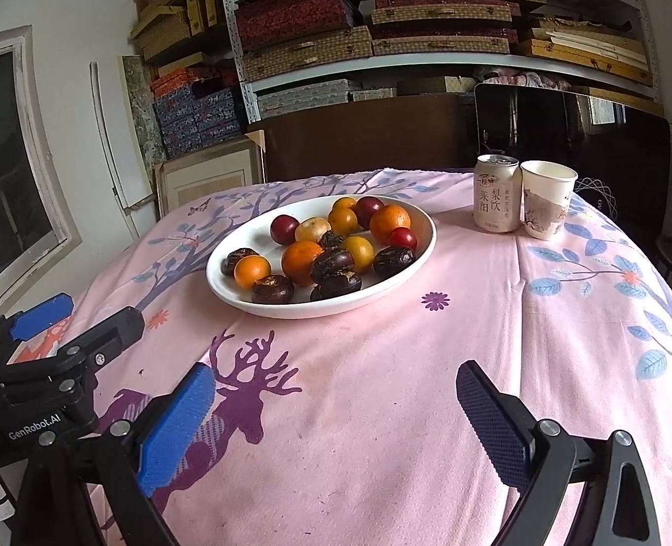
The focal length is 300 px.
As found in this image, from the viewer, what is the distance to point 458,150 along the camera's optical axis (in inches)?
39.96

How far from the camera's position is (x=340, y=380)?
211 mm

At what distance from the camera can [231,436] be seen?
0.180 m

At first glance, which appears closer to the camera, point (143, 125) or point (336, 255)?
point (336, 255)

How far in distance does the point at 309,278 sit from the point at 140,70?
5.640 ft

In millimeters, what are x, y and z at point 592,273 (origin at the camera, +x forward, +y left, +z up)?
(230, -266, 1)

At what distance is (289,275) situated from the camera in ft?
0.960

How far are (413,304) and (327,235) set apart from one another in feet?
0.393

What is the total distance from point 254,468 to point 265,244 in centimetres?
29.5

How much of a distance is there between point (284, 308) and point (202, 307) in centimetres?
13.5

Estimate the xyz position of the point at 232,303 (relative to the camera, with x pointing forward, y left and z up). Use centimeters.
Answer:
(25.5, 9.1, -2.6)

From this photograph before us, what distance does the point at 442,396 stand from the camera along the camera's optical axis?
0.182 meters

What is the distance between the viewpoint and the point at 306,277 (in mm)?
288

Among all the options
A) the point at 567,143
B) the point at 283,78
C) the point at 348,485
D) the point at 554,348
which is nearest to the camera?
the point at 348,485

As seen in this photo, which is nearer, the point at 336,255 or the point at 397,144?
the point at 336,255

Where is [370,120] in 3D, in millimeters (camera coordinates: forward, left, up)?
(1059, -132, 588)

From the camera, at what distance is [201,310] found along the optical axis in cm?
31.0

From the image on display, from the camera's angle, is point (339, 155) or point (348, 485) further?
point (339, 155)

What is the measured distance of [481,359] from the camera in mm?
197

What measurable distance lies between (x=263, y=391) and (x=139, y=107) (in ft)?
5.535

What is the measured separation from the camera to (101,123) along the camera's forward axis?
0.988 metres

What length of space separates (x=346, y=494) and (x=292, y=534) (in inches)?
1.58

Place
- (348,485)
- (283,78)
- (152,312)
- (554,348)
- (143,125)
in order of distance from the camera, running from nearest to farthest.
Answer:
1. (348,485)
2. (554,348)
3. (152,312)
4. (283,78)
5. (143,125)
